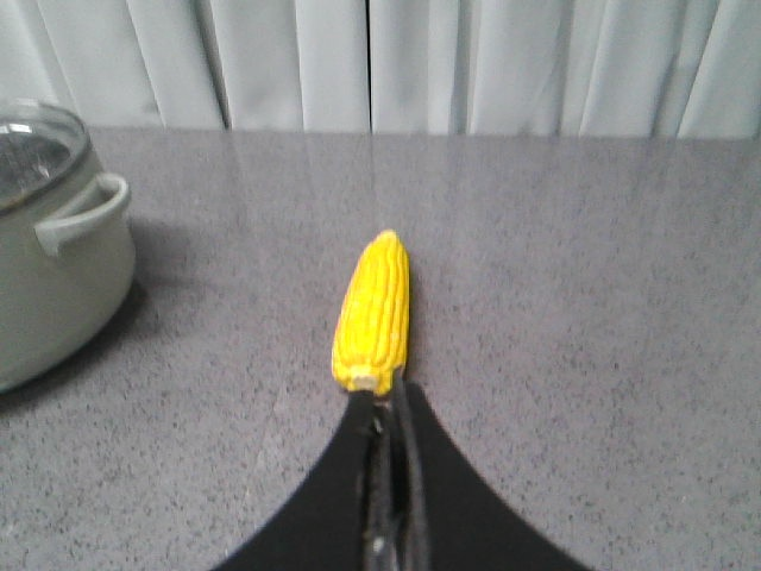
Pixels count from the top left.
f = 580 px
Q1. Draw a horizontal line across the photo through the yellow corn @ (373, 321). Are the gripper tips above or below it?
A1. below

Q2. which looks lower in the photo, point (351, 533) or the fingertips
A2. point (351, 533)

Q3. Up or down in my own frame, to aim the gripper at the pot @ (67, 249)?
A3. down

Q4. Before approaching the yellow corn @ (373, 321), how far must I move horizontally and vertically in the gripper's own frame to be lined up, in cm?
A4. left by 0.7 centimetres; down by 10.2 centimetres

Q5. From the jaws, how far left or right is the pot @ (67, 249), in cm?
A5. left by 20.8 centimetres

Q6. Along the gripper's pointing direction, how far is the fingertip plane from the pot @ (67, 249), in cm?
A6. 26.8 centimetres

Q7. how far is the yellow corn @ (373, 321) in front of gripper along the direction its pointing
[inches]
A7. 10.5 inches

